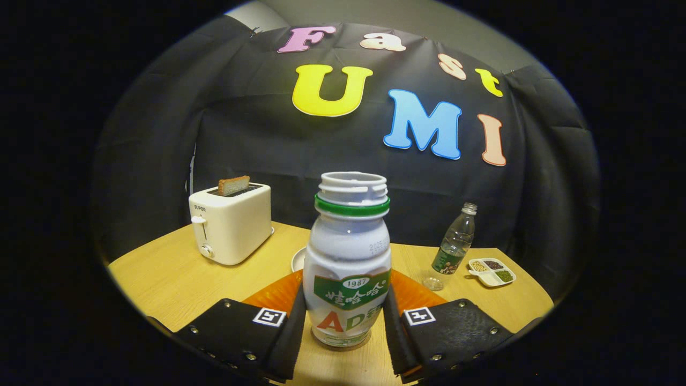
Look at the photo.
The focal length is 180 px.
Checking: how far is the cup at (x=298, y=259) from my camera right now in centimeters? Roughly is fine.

35cm.

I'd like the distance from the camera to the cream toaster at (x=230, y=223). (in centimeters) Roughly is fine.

29cm.

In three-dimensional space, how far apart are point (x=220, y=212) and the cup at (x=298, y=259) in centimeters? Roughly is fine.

20cm.

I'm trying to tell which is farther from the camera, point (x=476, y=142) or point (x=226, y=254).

Point (x=476, y=142).

